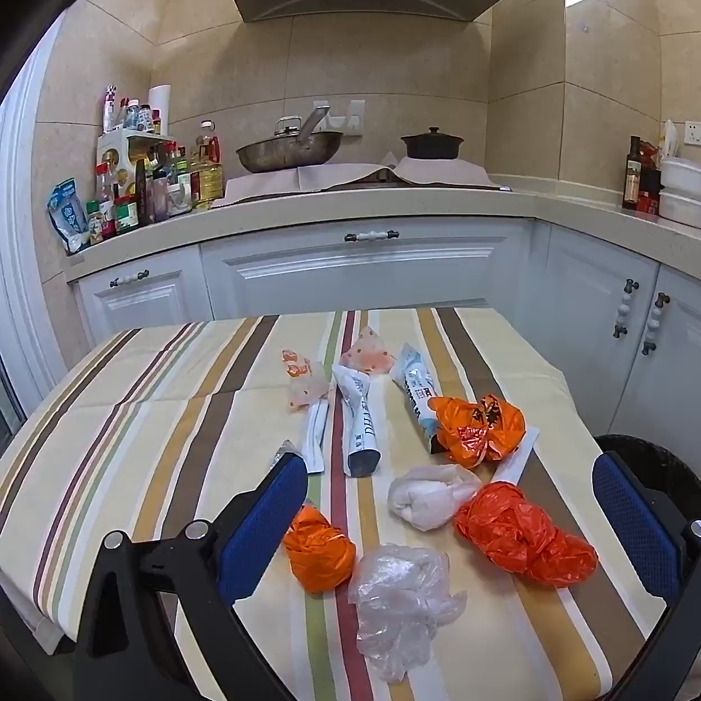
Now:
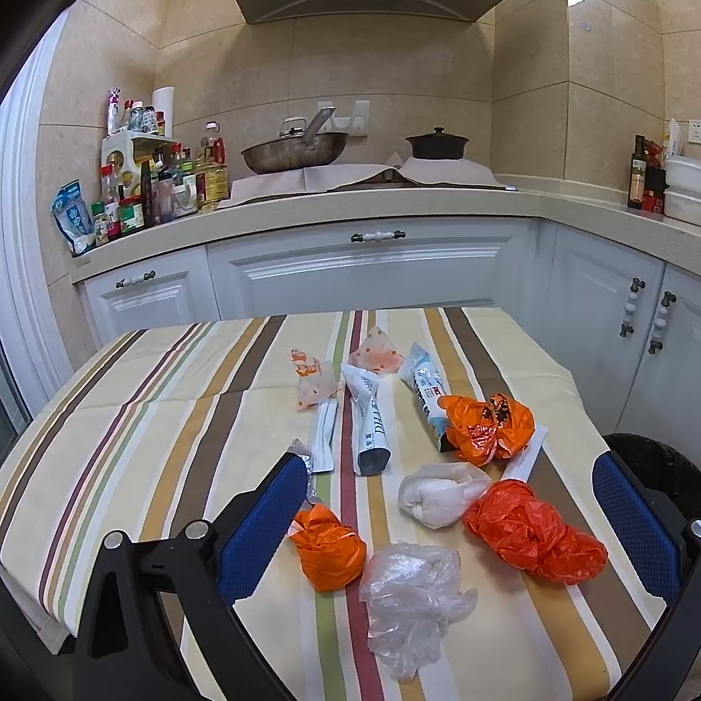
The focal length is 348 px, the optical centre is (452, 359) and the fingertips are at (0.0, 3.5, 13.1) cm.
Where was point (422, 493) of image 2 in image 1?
[412, 495]
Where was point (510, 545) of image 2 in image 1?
[500, 548]
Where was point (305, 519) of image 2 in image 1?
[295, 521]
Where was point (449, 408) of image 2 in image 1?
[439, 409]
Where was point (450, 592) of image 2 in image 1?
[439, 595]
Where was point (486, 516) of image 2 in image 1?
[476, 518]
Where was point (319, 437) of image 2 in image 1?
[309, 438]
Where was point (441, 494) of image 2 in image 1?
[430, 496]
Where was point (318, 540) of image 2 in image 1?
[307, 541]
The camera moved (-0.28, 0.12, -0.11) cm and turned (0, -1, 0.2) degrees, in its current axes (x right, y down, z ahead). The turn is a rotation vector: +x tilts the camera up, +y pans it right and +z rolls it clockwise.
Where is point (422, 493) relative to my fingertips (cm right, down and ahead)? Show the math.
In image 1: (412, 495)
Lens distortion: small
Without the rotation = (412, 495) rotated by (0, 1, -0.2) degrees = (419, 495)
Parallax in x = 419 - 422 = -3 px, too small to triangulate
Depth by eye ~ 20.6 cm
Right of the camera ~ -1.8 cm
Down from the camera ~ 8.4 cm
From the fingertips = (right, down, depth) - fingertips = (-1.8, 8.4, 20.6) - (0.0, 3.5, 13.1) = (-1.8, 4.9, 7.5) cm
Between the fingers? no
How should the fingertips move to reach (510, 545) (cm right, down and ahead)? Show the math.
In image 1: (500, 548)
Lens distortion: too large to triangulate
Depth by eye ~ 16.5 cm
Right of the camera ~ 3.1 cm
Down from the camera ~ 9.9 cm
From the fingertips = (right, down, depth) - fingertips = (3.1, 9.9, 16.5) - (0.0, 3.5, 13.1) = (3.1, 6.4, 3.4) cm
Between the fingers? no
